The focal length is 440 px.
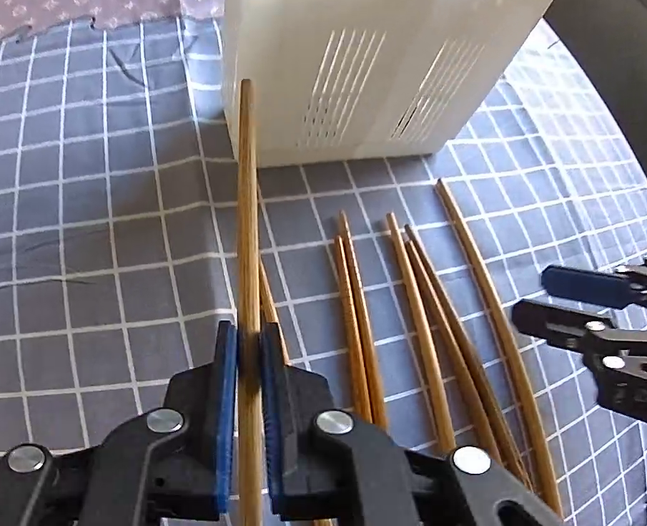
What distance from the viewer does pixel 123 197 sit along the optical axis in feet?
0.664

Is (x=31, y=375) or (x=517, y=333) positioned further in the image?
(x=517, y=333)

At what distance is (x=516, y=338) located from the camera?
0.752 feet

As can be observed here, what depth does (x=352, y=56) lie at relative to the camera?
0.533ft

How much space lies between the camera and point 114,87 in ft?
0.744

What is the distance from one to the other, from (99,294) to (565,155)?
336 mm

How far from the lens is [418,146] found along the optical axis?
9.71 inches

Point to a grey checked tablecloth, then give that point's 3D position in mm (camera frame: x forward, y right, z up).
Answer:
[21,205], at (185, -154, 28)

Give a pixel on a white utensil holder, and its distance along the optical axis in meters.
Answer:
[363,24], 0.147 meters

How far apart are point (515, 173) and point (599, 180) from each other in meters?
0.102

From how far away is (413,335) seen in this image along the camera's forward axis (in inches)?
8.43

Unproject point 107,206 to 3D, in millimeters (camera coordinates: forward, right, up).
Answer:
(199, -107, 27)

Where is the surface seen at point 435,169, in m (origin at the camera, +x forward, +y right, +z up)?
(0.260, 0.070, 0.056)

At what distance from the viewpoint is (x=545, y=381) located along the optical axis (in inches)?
8.83

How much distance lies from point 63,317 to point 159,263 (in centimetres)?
5.3

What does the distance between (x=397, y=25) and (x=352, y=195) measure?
10.3cm

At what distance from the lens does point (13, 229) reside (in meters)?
0.180

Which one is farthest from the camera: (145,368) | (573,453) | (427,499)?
(573,453)

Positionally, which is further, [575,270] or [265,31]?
[575,270]
